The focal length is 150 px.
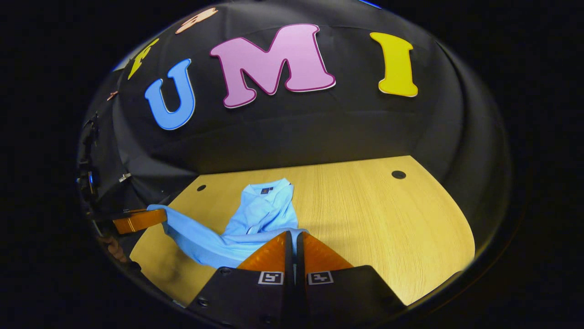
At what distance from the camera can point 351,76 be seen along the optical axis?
1.100 feet

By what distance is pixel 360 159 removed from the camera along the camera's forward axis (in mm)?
540

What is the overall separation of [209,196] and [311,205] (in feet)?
1.337

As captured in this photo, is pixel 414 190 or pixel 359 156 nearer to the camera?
pixel 414 190

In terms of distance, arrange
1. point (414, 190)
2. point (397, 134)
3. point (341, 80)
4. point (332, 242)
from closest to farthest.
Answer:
point (332, 242)
point (414, 190)
point (341, 80)
point (397, 134)

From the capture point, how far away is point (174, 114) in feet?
1.306

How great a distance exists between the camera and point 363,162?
514 millimetres

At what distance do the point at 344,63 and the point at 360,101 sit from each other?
0.488 feet

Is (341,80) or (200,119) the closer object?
(341,80)

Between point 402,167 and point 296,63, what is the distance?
513mm

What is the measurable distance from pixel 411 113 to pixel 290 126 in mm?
457

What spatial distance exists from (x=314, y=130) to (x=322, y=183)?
0.664ft

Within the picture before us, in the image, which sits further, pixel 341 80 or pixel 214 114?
pixel 214 114

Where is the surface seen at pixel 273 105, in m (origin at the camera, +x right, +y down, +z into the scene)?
(-0.062, -0.226, 0.426)

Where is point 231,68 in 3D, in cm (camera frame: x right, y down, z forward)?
(-19.4, -36.1, 33.3)

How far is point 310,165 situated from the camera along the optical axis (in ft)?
1.922

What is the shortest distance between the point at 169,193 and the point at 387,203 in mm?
1070

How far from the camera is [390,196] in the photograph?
1.014ft

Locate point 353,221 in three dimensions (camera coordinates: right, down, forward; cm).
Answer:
(13.1, 12.9, 27.9)

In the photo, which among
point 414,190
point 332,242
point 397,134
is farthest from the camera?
point 397,134

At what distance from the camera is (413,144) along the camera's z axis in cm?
44.4

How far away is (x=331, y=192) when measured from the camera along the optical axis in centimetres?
39.4

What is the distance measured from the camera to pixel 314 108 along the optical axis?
1.386 ft
